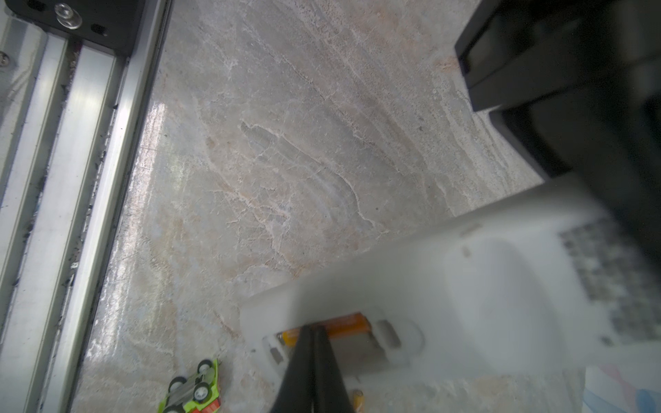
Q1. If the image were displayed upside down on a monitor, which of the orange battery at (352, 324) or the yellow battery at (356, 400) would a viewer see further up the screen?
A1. the yellow battery

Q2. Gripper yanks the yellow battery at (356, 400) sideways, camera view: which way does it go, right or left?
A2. left

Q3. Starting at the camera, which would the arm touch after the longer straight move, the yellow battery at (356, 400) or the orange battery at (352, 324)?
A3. the yellow battery

